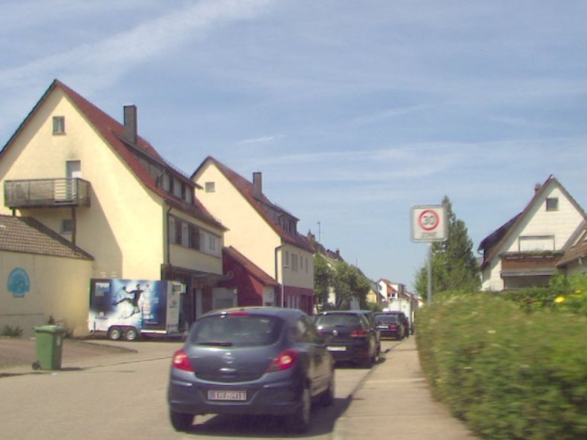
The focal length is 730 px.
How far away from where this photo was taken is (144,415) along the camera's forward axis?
9.97 meters

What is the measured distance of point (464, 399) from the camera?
7.15 meters

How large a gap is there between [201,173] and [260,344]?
4415 centimetres

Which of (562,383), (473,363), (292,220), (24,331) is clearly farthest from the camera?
(292,220)

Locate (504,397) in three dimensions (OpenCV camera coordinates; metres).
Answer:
(1.76, 1.42, 6.00)

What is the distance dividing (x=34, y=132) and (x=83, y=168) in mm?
3165

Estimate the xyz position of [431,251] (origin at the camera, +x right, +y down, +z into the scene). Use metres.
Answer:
(8.46, 1.91, 44.89)

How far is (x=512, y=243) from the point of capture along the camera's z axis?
151ft

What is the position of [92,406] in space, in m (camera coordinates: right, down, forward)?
(-3.11, 2.77, 11.06)

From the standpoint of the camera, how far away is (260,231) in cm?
5053

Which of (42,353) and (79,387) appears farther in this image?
(42,353)

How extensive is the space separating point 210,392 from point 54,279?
84.2 feet

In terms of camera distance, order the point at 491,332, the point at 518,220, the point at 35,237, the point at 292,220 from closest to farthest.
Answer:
the point at 491,332 < the point at 35,237 < the point at 518,220 < the point at 292,220

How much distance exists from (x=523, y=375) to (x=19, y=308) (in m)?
27.7

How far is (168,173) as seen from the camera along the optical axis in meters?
39.5

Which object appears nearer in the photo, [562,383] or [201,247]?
[562,383]

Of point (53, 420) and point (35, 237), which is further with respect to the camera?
point (35, 237)

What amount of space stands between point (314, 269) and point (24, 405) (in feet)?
196

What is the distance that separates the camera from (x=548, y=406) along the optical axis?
16.8 feet

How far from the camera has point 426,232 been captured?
539 inches

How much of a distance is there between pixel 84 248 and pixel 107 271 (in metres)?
1.65

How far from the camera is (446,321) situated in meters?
8.28

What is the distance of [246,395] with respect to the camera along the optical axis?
824 cm
